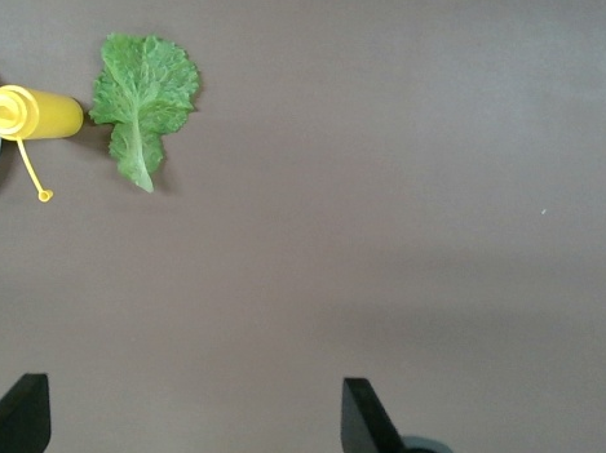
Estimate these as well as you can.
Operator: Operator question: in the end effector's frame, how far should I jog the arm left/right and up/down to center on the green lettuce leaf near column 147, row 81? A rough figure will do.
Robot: left: 8 centimeters, up: 15 centimeters
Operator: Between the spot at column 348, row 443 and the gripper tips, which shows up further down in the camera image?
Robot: the spot at column 348, row 443
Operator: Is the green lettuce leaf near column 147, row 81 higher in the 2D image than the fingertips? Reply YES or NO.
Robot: YES
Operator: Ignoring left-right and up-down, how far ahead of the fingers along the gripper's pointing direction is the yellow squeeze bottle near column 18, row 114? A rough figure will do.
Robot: 28 centimeters
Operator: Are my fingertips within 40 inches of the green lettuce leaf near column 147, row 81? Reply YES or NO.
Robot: YES
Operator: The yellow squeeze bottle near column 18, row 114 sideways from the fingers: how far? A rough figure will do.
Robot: left: 17 centimeters
